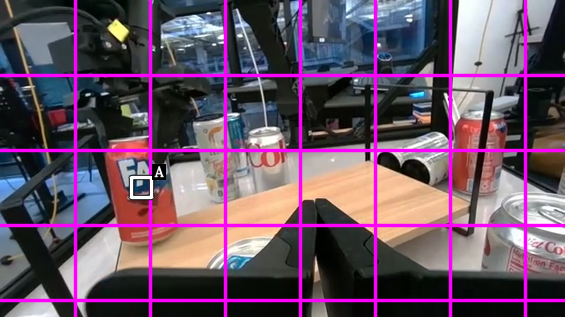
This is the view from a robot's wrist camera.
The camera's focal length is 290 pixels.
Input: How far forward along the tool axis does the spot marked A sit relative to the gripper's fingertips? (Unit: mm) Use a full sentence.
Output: For the fingertips to be even with the spot marked A, the arm must advance 189 mm.
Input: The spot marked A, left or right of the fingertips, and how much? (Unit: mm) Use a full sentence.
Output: Measured sideways from the fingers, the position of the spot marked A is 171 mm to the left.
